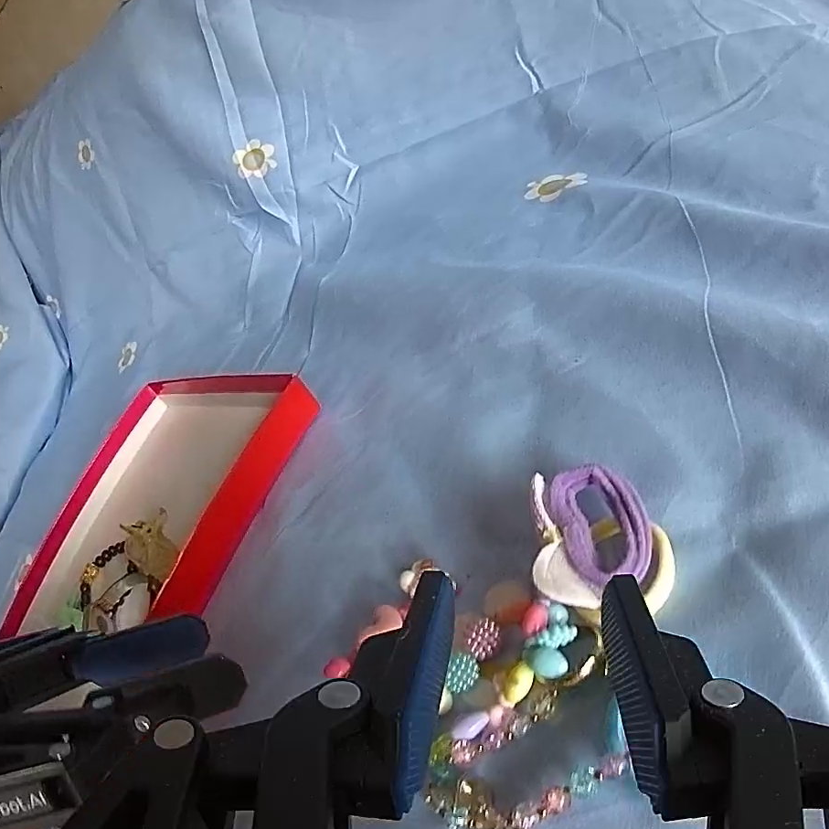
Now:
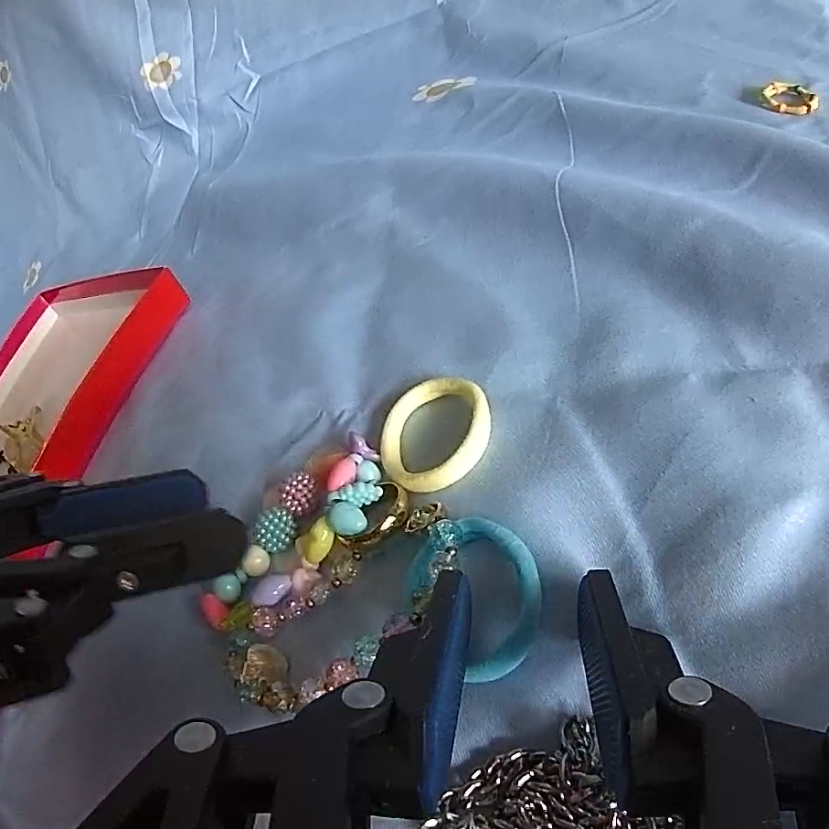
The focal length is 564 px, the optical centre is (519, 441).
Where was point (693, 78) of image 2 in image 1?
[802, 175]
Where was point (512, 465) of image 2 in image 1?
[699, 603]
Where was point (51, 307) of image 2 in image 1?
[160, 398]
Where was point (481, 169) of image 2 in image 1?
[621, 288]
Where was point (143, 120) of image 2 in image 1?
[240, 207]
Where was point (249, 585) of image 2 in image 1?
[445, 721]
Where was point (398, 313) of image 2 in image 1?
[561, 442]
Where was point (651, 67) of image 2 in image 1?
[760, 164]
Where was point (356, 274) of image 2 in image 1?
[506, 395]
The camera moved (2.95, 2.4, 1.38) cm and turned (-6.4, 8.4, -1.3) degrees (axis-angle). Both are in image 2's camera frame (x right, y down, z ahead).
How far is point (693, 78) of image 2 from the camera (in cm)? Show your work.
In image 1: (802, 175)
Lens distortion: too large to triangulate
Depth by eye ≈ 25.3 cm
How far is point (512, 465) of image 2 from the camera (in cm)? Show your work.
In image 1: (699, 603)
Lens distortion: too large to triangulate
Depth by eye ≈ 14.9 cm
